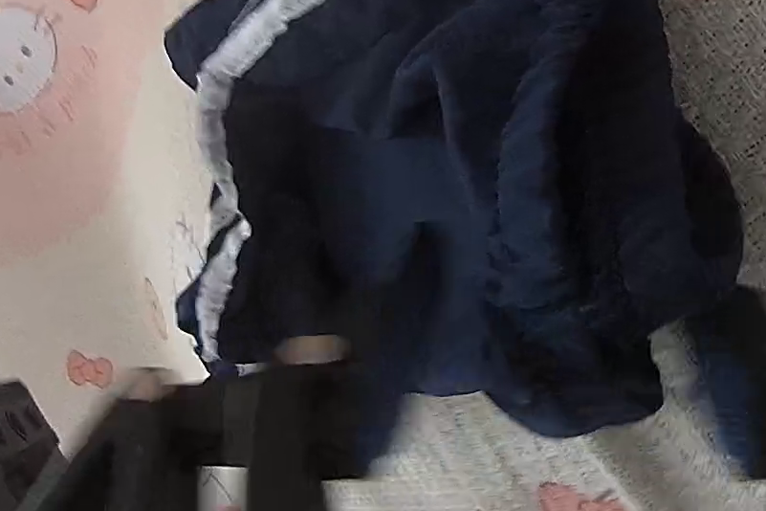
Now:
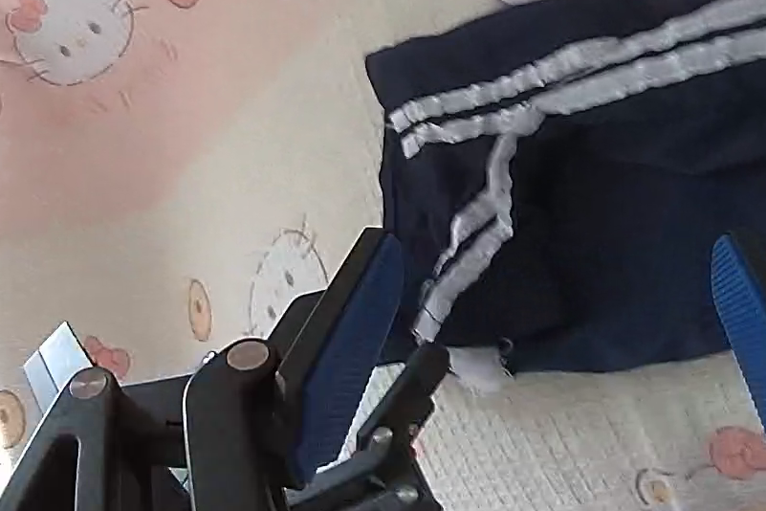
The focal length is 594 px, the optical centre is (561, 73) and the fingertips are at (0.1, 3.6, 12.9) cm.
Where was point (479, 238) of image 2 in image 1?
[225, 239]
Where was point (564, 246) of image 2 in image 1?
[331, 242]
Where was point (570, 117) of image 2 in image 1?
[247, 78]
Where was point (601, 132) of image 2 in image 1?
[307, 91]
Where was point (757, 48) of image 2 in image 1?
out of view
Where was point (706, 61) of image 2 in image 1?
out of view
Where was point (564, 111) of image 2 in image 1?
[236, 73]
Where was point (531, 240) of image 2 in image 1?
[287, 237]
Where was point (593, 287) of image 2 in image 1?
[358, 290]
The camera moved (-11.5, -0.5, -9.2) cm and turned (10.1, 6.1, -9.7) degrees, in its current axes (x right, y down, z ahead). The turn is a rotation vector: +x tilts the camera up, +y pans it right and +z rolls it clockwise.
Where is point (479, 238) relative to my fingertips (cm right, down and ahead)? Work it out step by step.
Match in image 1: (225, 239)
Lens distortion: too large to triangulate
Depth by eye: about 24.1 cm
Right of the camera: about -3.4 cm
Down from the camera: about 6.9 cm
From the fingertips = (right, down, depth) - fingertips = (-3.4, 6.9, 24.1) - (0.1, 3.6, 12.9) = (-3.5, 3.3, 11.2) cm
If I closed now, would that point be between the fingertips? no
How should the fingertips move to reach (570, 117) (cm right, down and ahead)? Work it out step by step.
Match in image 1: (247, 78)
Lens distortion: large, but it has little effect on this depth
Without the rotation = (247, 78) rotated by (-10.1, -6.1, 9.7) degrees = (152, 124)
Disparity in x = 152 - 570 = -418 px
Pixels from centre = 152 - 561 = -409 px
Depth = (focal length * move right - pixels from centre * move ahead) / disparity = (594 * (-11.5) - (-409) * (-9.2)) / (-418) = (-6831 - 3762.8) / (-418) = -10593.8 / (-418) = 25.3 cm
Right of the camera = (x - centre x) * depth / focal length = (570 - 561) * 25.3 / 594 = 0.4 cm
Down from the camera = (y - centre y) * depth / focal length = (117 - 73) * 25.3 / 594 = 1.9 cm
From the fingertips = (right, down, depth) - fingertips = (0.4, 1.9, 25.3) - (0.1, 3.6, 12.9) = (0.3, -1.7, 12.4) cm
If I closed now, would that point be between the fingertips? no
